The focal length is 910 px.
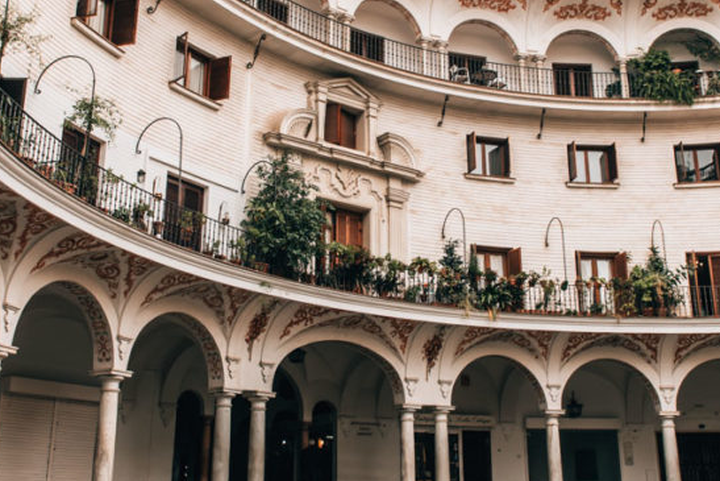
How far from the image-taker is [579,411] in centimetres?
2486

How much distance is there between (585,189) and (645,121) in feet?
8.37

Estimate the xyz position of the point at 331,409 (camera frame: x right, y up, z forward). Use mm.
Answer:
(-715, -4149, 22831)

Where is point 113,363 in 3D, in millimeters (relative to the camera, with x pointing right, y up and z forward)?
(-4238, -2098, 15870)

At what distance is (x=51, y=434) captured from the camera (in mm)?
18472

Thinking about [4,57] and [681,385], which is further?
[681,385]

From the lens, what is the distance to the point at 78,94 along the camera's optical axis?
53.4 ft

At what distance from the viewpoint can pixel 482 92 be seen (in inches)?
927

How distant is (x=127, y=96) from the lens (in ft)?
57.8

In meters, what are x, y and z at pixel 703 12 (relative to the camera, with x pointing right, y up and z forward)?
(9.84, 6.52, 25.90)

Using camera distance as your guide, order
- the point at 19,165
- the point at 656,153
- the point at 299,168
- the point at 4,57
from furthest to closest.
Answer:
the point at 656,153, the point at 299,168, the point at 4,57, the point at 19,165

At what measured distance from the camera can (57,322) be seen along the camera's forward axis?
60.3 ft

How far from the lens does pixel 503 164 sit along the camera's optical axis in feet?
80.0

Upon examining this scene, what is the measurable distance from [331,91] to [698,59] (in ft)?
37.0

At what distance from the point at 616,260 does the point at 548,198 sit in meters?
2.39

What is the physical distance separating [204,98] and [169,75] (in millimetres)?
1010

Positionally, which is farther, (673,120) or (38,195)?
(673,120)

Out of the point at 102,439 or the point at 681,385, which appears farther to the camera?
the point at 681,385

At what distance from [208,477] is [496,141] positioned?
37.1 ft

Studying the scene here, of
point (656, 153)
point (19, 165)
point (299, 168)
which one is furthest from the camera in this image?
point (656, 153)

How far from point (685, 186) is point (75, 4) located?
53.4ft

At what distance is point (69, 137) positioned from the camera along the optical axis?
631 inches

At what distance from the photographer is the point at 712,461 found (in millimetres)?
24530
